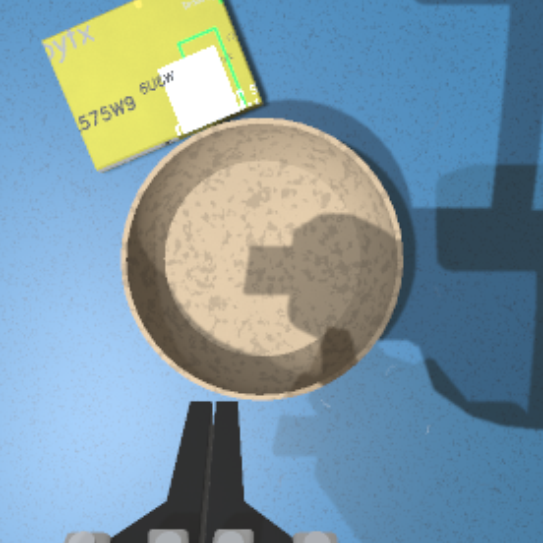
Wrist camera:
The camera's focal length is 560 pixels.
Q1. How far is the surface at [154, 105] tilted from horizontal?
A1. 0 degrees

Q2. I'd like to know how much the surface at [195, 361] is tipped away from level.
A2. 70 degrees

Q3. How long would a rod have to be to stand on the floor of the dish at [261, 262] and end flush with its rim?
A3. 1.0 inches

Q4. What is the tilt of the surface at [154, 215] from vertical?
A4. 23 degrees

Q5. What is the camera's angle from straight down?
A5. 3 degrees

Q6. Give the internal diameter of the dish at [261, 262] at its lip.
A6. 4.0 inches

